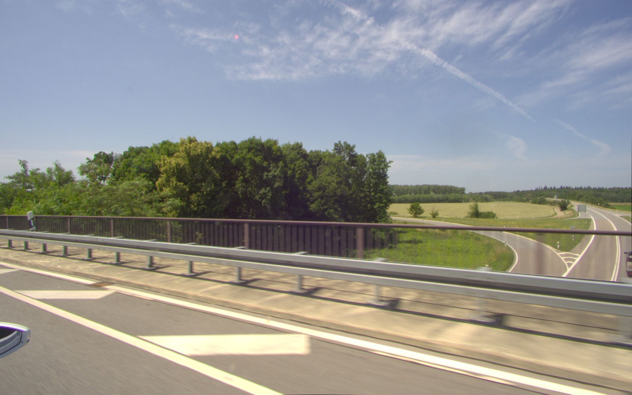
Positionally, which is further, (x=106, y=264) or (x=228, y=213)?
(x=228, y=213)

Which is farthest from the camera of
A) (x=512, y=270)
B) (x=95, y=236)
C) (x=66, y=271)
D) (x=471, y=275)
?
(x=512, y=270)

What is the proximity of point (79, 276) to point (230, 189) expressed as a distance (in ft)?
96.2

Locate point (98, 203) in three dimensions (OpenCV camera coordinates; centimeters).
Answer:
(-1209, 2, 1795)

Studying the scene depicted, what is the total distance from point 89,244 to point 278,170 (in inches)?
1164

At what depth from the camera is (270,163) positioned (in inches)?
1457

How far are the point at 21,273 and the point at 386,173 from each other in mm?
52955

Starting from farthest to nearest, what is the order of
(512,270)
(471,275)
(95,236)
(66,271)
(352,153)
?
(352,153)
(512,270)
(471,275)
(95,236)
(66,271)

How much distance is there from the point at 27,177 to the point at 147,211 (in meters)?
13.1

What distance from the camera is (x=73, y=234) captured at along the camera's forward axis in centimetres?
927

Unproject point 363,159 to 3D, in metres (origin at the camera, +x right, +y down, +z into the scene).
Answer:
(8.51, -7.58, 57.96)

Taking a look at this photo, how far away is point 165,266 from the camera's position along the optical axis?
731 centimetres

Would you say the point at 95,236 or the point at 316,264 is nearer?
the point at 95,236

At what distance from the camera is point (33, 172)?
1040 inches

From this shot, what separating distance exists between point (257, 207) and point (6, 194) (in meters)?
22.4

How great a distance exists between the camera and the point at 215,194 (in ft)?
116

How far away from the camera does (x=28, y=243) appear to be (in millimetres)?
10609

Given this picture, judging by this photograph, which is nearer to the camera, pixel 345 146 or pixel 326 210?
pixel 326 210

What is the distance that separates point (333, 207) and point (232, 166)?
1391cm

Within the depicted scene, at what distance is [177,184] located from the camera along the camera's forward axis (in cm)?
3328

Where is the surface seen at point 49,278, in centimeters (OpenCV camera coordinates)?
(-555, 150, 672)

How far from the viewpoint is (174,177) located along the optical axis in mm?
33512

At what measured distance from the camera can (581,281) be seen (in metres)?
31.1
